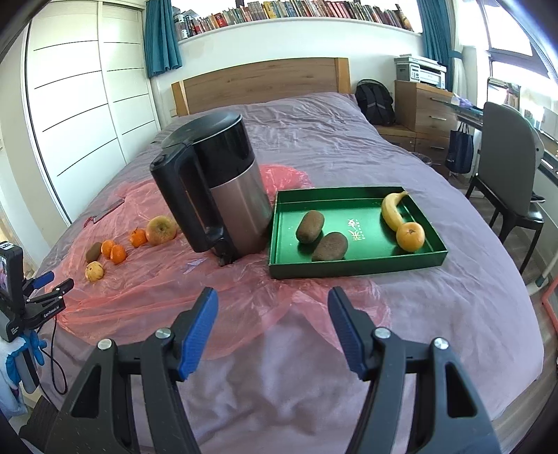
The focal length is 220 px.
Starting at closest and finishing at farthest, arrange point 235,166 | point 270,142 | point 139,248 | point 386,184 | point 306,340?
point 306,340 → point 235,166 → point 139,248 → point 386,184 → point 270,142

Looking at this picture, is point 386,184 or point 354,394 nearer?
point 354,394

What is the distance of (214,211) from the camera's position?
0.31 metres

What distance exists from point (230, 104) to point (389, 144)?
1.40 metres

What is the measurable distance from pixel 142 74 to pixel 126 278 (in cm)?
204.9

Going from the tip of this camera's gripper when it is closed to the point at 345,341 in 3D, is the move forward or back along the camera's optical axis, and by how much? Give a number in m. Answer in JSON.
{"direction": "back", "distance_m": 0.047}

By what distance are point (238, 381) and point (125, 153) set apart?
5.716 ft

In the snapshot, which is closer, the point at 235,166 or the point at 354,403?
the point at 354,403

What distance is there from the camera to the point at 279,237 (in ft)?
1.29

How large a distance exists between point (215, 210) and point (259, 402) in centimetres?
26.2

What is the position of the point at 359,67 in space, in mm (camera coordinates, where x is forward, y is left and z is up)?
(1298, -739, 1416)

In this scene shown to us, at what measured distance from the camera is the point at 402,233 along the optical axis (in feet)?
1.01

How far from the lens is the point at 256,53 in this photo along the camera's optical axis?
1.31m

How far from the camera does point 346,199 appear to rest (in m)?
0.46

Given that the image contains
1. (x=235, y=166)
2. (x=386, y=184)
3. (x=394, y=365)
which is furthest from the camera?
(x=386, y=184)

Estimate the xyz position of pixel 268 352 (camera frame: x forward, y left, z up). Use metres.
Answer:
(0.224, 0.005, -0.137)

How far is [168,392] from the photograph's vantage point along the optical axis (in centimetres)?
4.5

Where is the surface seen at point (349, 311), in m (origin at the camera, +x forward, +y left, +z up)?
(0.088, -0.035, -0.034)

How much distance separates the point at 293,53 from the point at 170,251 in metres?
1.81

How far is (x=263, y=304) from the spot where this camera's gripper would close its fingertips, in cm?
16.0

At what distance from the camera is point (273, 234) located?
0.36m

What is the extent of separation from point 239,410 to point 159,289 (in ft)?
0.78

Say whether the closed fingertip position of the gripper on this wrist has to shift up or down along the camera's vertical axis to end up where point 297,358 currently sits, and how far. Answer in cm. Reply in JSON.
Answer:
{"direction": "down", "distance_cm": 10.4}

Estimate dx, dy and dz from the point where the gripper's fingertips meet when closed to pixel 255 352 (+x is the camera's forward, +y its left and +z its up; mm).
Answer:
(97, 21, -103)

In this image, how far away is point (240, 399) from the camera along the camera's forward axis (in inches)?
7.47

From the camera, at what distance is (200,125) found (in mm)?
265

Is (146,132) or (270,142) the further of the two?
(146,132)
